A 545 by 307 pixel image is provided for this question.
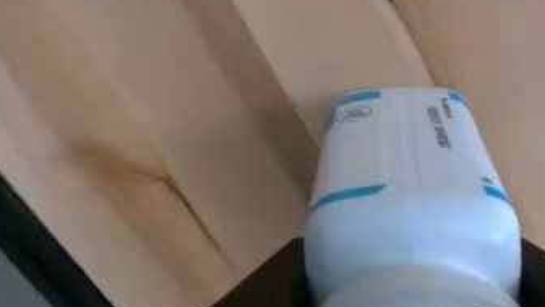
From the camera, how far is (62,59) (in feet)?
0.495

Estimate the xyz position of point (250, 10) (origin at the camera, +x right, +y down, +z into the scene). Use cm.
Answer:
(-0.5, -3.5, 13.3)

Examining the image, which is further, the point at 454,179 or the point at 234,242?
the point at 234,242

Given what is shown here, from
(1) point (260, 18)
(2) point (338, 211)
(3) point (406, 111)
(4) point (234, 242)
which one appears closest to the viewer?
(2) point (338, 211)

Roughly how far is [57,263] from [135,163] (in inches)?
2.02

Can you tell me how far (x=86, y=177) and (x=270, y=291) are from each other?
104mm

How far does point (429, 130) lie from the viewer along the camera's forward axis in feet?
0.335

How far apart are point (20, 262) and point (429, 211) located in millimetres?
155

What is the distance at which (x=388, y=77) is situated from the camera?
0.430 feet

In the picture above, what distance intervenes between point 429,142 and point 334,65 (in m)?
0.044

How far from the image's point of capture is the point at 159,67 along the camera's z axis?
0.476ft

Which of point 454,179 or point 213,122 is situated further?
point 213,122

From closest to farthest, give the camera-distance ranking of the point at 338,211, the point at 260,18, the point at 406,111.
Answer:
the point at 338,211 < the point at 406,111 < the point at 260,18

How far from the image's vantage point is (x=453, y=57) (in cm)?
12.5

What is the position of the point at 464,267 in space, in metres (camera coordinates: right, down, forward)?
(0.029, 0.017, 0.075)

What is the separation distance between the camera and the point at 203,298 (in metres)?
0.178

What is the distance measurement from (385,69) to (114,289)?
11.8 cm

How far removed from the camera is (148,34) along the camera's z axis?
142 millimetres

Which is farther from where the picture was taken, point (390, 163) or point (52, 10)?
point (52, 10)

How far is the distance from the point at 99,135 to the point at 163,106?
23mm

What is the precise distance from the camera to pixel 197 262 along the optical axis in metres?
0.171

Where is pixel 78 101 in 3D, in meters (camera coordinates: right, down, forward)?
(-0.053, -0.014, 0.155)

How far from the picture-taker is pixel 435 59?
126 millimetres
